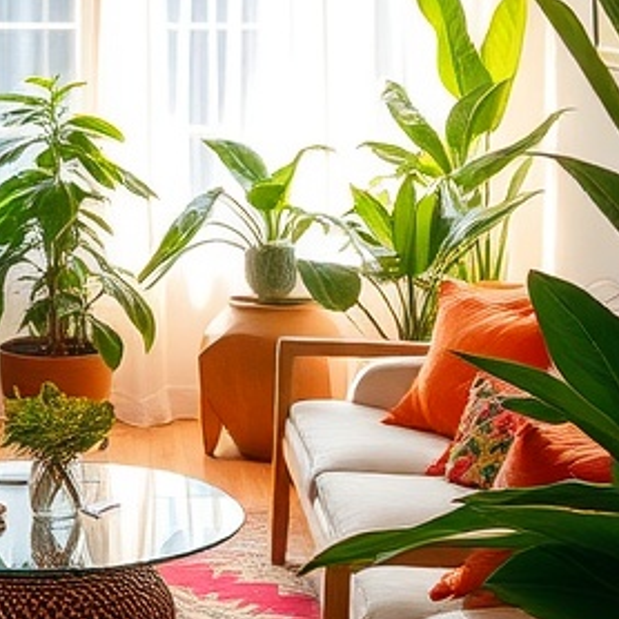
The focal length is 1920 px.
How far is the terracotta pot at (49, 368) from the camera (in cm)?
578.1
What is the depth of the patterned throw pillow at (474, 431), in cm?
375.2
